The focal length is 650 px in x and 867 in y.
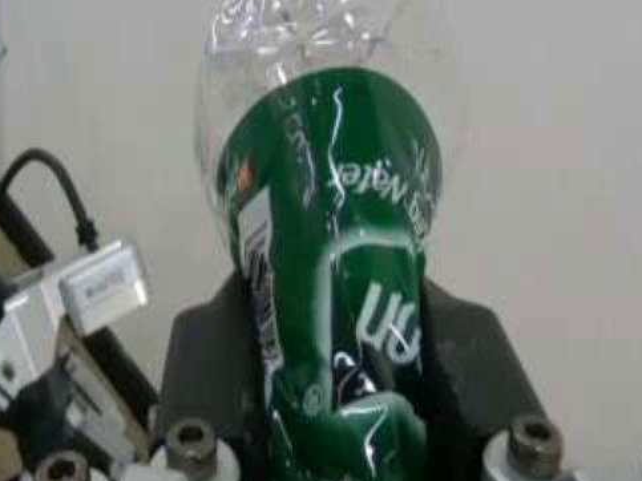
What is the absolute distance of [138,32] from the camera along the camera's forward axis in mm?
809

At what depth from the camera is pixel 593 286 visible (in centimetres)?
53.6

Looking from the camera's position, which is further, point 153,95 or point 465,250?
point 153,95

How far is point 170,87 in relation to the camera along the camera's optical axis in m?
0.790

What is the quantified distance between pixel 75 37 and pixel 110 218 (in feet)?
0.632

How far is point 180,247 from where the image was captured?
0.820 metres

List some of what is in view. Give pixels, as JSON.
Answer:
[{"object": "green label", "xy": [331, 360]}]

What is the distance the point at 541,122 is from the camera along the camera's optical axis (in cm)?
54.4

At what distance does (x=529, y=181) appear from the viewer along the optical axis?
0.555m

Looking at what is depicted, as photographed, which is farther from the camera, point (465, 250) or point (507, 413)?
point (465, 250)

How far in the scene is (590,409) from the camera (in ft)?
1.800

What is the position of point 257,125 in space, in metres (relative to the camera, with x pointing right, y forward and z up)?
(-0.011, 0.114, 0.015)

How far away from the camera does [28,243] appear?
1.027 meters

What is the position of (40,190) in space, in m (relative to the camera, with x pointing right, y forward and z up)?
(-0.440, 0.984, 0.058)

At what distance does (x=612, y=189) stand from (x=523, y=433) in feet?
1.566

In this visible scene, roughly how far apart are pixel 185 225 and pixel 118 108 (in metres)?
0.159

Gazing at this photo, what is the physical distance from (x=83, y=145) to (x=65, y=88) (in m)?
0.067
